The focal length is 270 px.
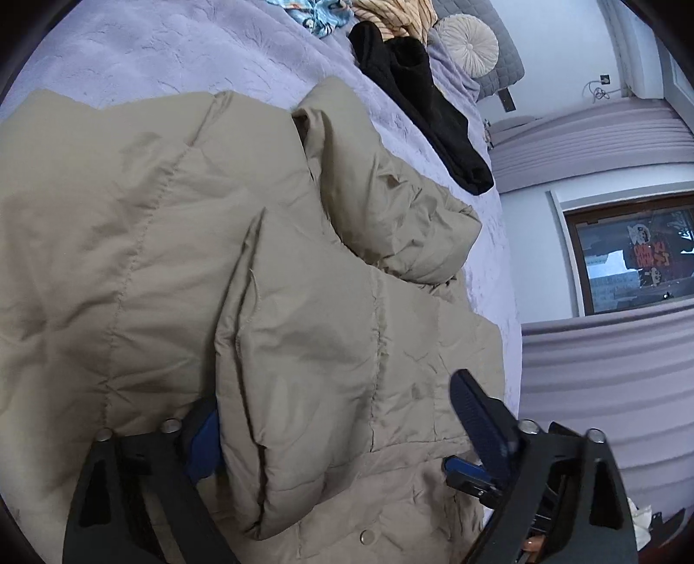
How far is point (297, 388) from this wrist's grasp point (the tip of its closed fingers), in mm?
30

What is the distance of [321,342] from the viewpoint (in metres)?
0.123

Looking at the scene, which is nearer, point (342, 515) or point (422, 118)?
point (342, 515)

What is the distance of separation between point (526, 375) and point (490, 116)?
1.811 meters

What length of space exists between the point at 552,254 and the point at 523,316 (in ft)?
1.334

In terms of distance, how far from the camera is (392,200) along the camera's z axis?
191 mm

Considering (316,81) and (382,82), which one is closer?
(316,81)

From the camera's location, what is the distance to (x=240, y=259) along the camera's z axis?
10.4 centimetres

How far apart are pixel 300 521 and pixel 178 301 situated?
0.478ft

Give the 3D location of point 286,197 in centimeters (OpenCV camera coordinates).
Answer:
(-3.4, -5.4, 13.9)

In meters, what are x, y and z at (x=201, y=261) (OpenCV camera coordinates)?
(-0.058, -0.014, 0.094)

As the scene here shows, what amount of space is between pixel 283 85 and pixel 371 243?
0.175m

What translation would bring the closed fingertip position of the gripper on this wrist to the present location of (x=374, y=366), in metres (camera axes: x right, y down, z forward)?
(0.016, 0.007, 0.025)

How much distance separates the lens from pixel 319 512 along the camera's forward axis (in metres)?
0.132

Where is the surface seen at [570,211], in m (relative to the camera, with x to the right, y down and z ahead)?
(1.400, -0.531, 1.199)

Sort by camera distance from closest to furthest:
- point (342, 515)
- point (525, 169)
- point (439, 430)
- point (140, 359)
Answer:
point (140, 359), point (342, 515), point (439, 430), point (525, 169)

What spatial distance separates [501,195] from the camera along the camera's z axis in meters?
1.479

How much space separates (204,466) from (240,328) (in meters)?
0.053

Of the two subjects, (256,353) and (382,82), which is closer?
(256,353)

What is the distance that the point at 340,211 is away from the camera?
0.175 m

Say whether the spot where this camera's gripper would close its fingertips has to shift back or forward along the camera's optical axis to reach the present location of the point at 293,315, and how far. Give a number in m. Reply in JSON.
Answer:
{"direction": "back", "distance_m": 0.023}

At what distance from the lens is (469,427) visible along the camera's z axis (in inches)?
3.63

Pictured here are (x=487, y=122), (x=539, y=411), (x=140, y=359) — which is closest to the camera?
(x=140, y=359)

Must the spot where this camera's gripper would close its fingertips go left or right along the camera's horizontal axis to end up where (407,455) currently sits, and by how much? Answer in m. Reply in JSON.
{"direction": "right", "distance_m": 0.045}

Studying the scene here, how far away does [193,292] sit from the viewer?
3.62 inches

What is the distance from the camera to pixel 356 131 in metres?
0.162

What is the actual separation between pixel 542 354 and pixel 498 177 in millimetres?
1135
